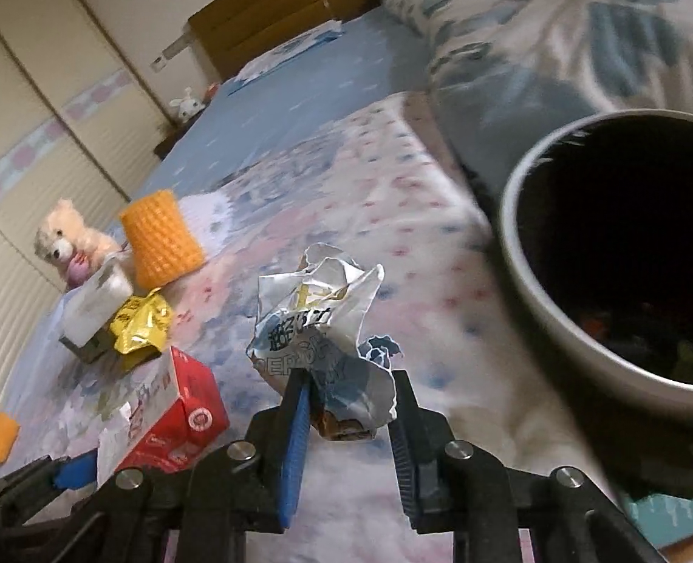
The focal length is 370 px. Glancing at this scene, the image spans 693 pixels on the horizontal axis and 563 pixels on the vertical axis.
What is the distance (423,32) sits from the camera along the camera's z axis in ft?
2.76

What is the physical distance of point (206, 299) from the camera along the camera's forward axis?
305 millimetres

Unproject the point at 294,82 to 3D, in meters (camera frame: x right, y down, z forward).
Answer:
(-0.180, -0.697, 1.171)

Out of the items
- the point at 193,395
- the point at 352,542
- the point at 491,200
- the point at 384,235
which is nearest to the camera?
the point at 352,542

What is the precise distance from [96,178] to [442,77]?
2086 mm

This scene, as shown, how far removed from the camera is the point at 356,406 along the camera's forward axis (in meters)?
0.10

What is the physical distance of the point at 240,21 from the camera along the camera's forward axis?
1.82m

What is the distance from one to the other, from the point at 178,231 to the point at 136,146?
2.31m

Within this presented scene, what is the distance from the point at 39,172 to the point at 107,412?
184.9cm

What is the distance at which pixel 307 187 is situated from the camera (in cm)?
34.6

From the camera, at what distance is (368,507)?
13.1cm

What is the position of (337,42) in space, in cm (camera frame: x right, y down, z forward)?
(-4.0, -106.1, 141.8)

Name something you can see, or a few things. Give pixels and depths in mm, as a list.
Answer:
- orange bumpy cup [161, 237]: 282 mm
- yellow packet [143, 328]: 270 mm
- round grey bin [538, 292]: 140 mm
- teddy bear [64, 243]: 575 mm
- crumpled wrapper [322, 334]: 113 mm
- red box [180, 407]: 143 mm

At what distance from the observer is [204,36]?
1882mm

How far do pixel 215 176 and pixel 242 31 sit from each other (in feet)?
5.55

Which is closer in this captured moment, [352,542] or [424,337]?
[352,542]

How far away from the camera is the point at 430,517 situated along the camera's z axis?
6.3 cm
